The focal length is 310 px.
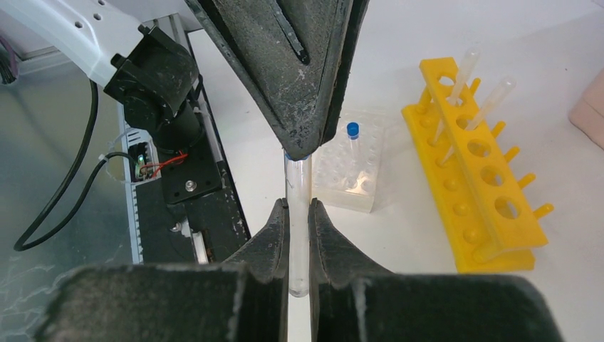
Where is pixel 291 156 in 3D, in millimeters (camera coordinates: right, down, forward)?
(-5, -6, 119)

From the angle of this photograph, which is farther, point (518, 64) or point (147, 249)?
point (518, 64)

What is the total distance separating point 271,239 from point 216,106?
40.8 centimetres

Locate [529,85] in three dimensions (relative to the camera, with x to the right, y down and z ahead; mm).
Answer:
(337, -128, 455)

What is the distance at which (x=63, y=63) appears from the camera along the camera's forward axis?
0.54 metres

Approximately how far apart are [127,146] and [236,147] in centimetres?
15.7

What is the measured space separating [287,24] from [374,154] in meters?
0.31

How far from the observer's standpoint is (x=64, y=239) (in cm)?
36.4

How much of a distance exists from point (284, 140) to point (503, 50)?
21.15 inches

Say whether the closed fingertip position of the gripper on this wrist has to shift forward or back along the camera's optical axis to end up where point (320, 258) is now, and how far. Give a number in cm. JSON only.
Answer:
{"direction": "back", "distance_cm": 6.9}

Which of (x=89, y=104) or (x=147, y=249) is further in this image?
(x=89, y=104)

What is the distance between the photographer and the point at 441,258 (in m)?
0.33

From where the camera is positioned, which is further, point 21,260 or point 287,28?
point 21,260

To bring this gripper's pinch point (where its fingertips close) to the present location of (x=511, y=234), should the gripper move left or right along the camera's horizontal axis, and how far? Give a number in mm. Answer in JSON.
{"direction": "right", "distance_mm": 173}

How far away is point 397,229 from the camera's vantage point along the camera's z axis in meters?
0.35

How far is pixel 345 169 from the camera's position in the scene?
0.39 metres

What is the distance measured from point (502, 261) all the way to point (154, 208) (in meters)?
0.40

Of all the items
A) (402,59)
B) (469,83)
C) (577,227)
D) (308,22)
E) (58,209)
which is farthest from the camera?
(402,59)

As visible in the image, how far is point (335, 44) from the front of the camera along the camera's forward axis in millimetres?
103

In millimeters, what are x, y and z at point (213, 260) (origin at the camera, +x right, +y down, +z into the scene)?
(-102, 100, 342)

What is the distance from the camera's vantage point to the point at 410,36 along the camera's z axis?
1.723 feet

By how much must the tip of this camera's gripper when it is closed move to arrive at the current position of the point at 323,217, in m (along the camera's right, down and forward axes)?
(0.009, 0.001, -0.032)

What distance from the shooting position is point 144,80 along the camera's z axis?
0.30 metres

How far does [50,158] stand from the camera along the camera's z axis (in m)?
0.43

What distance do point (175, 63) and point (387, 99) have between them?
291mm

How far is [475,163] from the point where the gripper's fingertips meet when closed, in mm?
216

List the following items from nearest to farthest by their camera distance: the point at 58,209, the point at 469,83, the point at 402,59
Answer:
the point at 58,209 < the point at 469,83 < the point at 402,59
